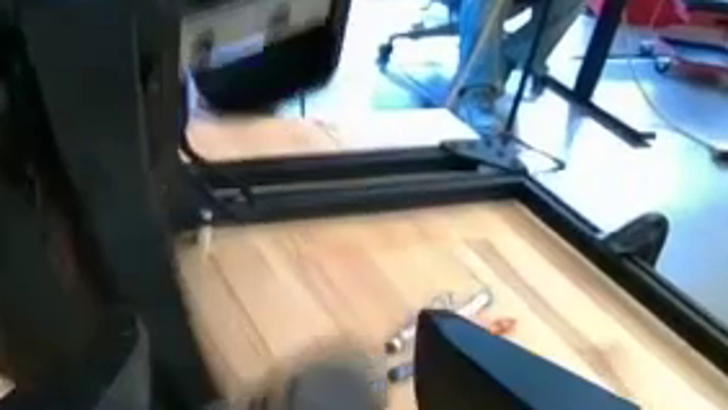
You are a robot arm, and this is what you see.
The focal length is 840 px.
- Give me the range from the camera to the spot at (251, 287). (Unit: m)
- About 0.60 m.
- Does the spot at (241, 68) lie beyond 0.1 m of the camera? Answer yes or no.
- Yes.
- How far is the spot at (589, 158) away from the spot at (241, 68)? (Unit: m)
- About 3.04 m.
- Could you estimate how far the spot at (706, 135) is from the camera? (Unit: m)
- About 3.48 m.
